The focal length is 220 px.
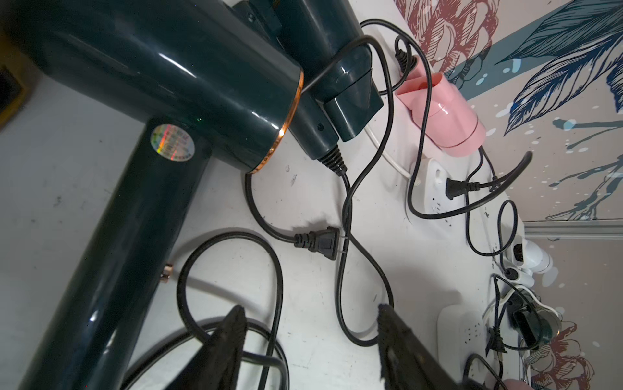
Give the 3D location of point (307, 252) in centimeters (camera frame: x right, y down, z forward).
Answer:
(-0.3, 5.3, 20.0)

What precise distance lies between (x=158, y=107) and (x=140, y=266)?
0.224 ft

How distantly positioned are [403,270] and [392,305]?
0.051 metres

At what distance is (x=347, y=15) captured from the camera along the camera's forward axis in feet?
0.587

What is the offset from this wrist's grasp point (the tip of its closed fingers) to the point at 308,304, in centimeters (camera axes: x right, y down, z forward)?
(-0.2, 4.4, 9.8)

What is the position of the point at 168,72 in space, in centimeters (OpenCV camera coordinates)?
(-6.2, -4.9, 9.6)

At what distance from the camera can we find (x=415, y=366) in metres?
0.064

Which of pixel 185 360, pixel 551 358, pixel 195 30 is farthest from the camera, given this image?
pixel 551 358

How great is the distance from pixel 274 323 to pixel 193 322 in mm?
65

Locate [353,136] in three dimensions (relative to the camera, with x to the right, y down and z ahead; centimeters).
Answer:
(4.1, -4.8, 20.5)

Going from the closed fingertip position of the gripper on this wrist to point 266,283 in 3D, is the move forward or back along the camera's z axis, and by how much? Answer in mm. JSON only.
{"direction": "forward", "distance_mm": 78}

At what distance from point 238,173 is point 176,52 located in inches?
3.46

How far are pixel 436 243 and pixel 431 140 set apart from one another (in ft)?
0.536

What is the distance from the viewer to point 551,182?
0.596 m

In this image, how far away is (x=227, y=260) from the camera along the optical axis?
15.8 cm

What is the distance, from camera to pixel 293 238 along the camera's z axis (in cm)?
18.7

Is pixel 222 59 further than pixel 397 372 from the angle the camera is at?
Yes

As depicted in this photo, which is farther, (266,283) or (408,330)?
(266,283)

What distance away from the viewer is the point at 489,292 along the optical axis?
1.506 ft

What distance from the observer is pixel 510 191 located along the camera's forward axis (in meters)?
0.667

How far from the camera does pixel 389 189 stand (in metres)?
0.289

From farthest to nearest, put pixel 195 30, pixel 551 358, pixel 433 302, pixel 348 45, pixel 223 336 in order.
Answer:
pixel 551 358 → pixel 433 302 → pixel 348 45 → pixel 195 30 → pixel 223 336

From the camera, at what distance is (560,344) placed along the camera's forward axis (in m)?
0.589

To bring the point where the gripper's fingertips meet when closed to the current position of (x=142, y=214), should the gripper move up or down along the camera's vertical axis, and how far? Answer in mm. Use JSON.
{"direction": "up", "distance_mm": 41}

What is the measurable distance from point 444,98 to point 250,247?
299 millimetres

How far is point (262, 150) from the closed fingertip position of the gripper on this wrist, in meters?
0.081

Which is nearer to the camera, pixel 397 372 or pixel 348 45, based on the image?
pixel 397 372
